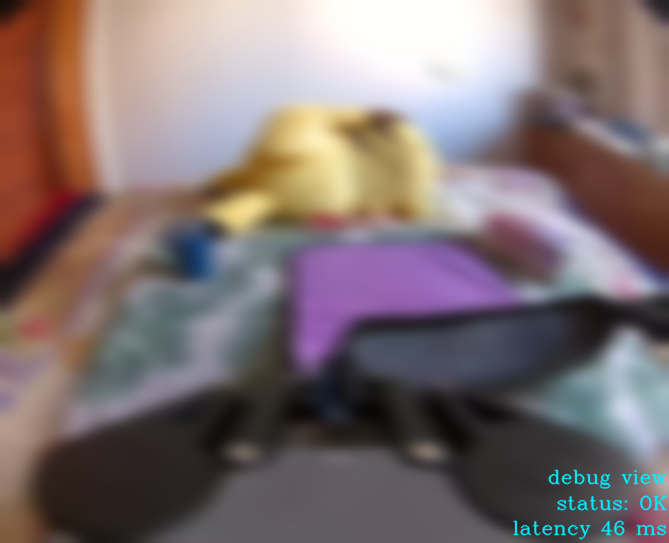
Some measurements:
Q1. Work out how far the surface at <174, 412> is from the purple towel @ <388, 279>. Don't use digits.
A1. Three hundred twenty-nine millimetres

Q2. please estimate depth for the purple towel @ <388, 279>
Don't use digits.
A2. Three hundred eighty millimetres

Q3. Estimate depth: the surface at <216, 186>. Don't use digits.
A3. Six hundred sixty-six millimetres

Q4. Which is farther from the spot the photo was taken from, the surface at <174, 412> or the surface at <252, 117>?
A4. The surface at <252, 117>

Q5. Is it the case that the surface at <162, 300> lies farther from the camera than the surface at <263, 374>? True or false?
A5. True

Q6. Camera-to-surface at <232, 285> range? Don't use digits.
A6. Three hundred seventy-two millimetres

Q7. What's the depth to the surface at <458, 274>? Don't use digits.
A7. Three hundred ninety-six millimetres

